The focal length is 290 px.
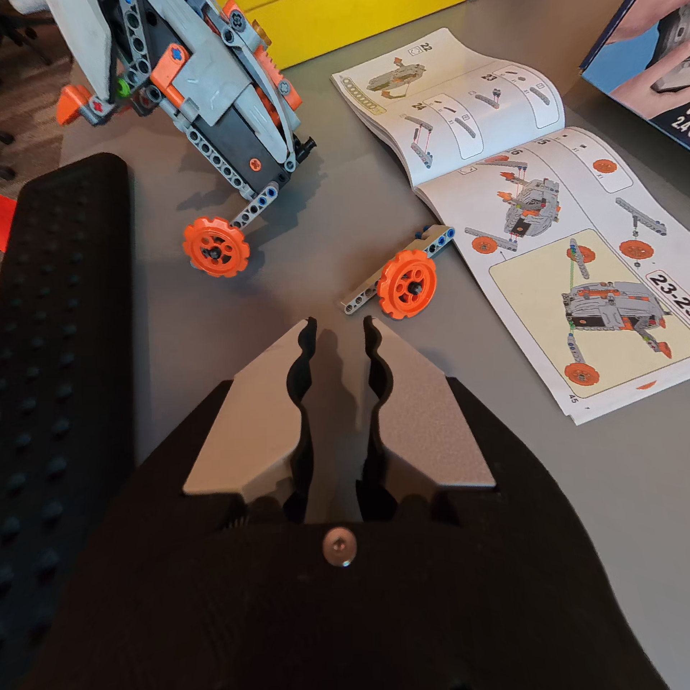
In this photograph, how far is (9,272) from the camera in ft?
0.719

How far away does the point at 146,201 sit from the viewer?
26.1 cm

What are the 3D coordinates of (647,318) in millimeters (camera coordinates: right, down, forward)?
(165, -14, 158)

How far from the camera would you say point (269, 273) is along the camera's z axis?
0.690 feet

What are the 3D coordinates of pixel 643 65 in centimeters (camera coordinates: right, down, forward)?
(18.5, -17.3, 17.9)

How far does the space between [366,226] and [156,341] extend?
0.170 m

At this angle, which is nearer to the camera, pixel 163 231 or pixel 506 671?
pixel 506 671

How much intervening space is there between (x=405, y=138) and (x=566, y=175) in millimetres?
113

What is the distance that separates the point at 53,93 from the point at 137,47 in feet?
9.656

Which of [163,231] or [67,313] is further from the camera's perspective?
[163,231]

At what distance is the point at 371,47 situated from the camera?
0.992 ft

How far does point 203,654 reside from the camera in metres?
0.039

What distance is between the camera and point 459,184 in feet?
0.663

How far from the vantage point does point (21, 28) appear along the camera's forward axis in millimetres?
2261

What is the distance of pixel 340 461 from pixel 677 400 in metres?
0.170

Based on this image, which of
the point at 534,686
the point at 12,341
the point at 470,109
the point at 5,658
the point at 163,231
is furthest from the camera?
the point at 163,231

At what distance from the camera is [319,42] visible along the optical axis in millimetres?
299

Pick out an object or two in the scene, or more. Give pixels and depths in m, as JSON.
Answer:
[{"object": "grey table", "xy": [306, 261], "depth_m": 0.209}, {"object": "open instruction booklet", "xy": [523, 209], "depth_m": 0.189}]
